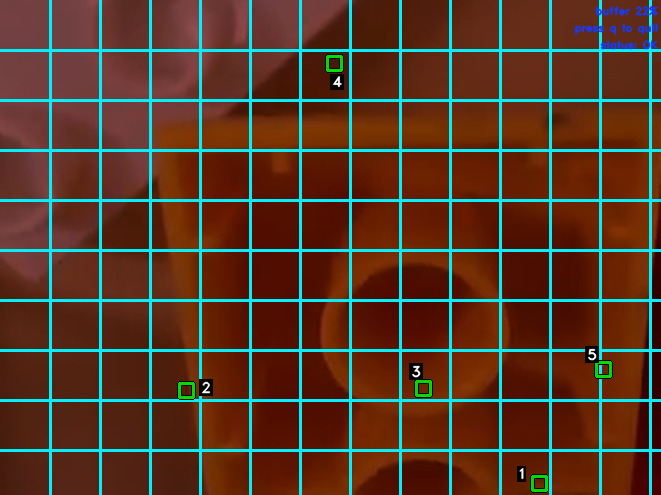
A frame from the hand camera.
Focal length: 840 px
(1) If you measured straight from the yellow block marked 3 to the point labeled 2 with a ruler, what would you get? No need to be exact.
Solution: Somewhere around 3 centimeters.
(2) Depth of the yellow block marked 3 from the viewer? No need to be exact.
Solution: I'd estimate 6 centimeters.
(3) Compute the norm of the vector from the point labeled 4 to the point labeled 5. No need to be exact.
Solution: My estimate is 4 centimeters.
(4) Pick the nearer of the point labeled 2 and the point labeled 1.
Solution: The point labeled 1, I think.
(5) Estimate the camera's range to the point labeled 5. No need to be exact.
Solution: The point labeled 5 sits about 6 centimeters away.
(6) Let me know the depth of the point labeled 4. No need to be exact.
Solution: Looks like 8 centimeters.
